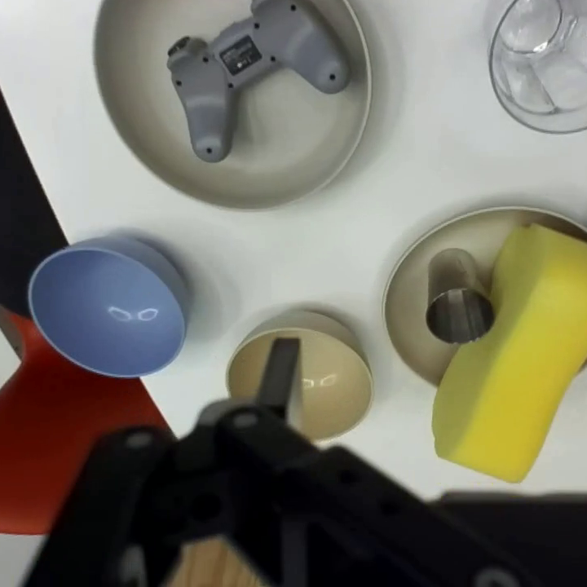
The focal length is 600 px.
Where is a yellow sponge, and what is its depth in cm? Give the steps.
Location: (532, 346)
Endpoints: (473, 468), (578, 239)
Apparent span = √((578 - 473)² + (468 - 239)²) = 252 px
Actual span ≈ 21.0 cm
Distance = focal length × actual span / apparent span = 600 × 21.0 / 252 = 50.0 cm
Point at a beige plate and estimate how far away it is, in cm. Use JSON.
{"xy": [410, 302], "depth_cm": 61.5}
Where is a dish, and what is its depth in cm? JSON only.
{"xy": [280, 159], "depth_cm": 54.1}
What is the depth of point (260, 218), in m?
0.59
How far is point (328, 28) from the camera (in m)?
0.46
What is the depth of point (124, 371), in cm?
61.0
